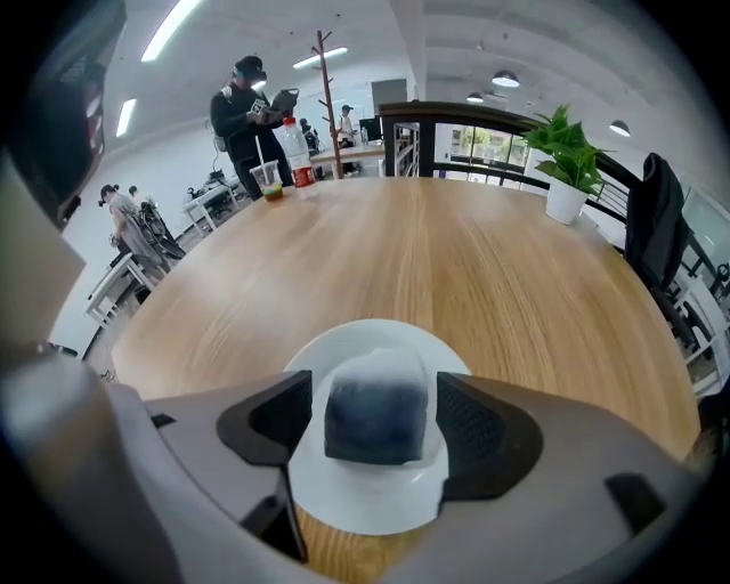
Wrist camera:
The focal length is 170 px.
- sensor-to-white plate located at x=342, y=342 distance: 14.0cm
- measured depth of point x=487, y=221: 27.6cm
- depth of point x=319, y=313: 17.8cm
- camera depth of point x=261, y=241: 31.3cm
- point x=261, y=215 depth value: 42.8cm
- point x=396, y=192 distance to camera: 40.8cm
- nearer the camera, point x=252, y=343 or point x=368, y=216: Point x=252, y=343
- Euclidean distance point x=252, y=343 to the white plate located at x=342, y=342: 10.3cm
